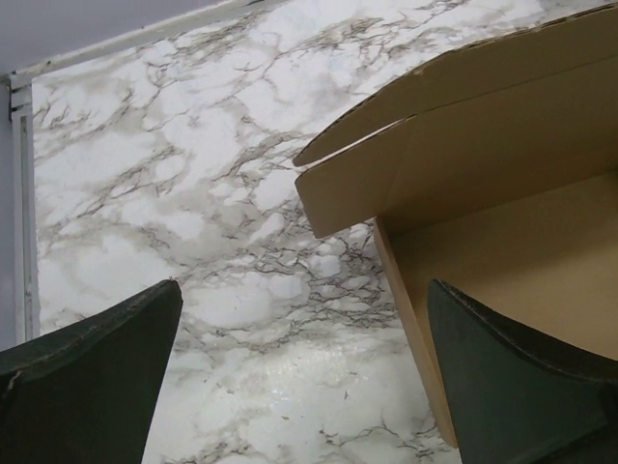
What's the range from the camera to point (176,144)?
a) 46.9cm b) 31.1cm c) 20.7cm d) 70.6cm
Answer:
a)
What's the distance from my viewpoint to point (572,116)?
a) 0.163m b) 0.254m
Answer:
b)
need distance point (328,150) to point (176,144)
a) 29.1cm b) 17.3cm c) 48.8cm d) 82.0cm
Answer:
a)
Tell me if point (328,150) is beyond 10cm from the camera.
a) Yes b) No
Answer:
a)
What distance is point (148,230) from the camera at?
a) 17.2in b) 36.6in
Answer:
a)
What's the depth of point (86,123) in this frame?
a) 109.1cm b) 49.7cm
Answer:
b)
